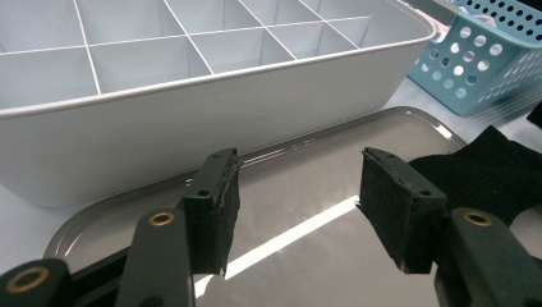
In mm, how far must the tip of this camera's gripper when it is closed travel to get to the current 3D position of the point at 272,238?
69

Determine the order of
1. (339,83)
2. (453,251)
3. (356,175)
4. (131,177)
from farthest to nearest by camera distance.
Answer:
(356,175)
(339,83)
(131,177)
(453,251)

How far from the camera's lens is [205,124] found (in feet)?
0.50

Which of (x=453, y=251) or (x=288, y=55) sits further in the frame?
(x=288, y=55)

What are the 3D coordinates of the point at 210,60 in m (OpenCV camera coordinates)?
(-0.047, -0.072, 0.214)

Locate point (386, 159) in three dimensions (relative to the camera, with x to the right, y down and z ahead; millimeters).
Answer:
(38, 2, 91)

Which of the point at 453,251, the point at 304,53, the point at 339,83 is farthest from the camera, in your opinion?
the point at 304,53

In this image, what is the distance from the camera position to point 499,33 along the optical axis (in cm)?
22.5

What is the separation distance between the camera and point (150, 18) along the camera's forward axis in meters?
0.24

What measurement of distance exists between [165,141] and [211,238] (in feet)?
0.30

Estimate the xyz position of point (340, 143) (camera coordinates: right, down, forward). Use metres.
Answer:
(0.057, -0.008, 0.228)

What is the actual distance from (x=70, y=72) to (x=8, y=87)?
32 mm

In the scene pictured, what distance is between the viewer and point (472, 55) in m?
0.25

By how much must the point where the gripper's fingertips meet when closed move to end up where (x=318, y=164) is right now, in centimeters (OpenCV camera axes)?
(2.6, 0.1, 9.6)

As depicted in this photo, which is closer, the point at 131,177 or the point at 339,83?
the point at 131,177

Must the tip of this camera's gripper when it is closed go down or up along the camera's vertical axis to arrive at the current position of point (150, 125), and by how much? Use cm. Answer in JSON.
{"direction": "up", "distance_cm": 2.1}

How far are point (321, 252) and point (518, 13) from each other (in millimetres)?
515

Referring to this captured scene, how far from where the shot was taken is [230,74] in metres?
0.13

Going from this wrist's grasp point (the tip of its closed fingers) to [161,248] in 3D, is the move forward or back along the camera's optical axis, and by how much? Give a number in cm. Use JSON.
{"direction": "back", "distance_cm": 5.8}

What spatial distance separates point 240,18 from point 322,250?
7.98 inches

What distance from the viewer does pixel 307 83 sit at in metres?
0.17

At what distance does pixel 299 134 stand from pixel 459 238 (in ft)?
0.53

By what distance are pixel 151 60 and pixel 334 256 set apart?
175 mm

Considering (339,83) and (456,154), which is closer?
(339,83)

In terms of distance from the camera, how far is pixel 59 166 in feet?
0.42

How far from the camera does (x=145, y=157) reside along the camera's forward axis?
5.93 inches

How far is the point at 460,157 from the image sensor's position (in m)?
0.23
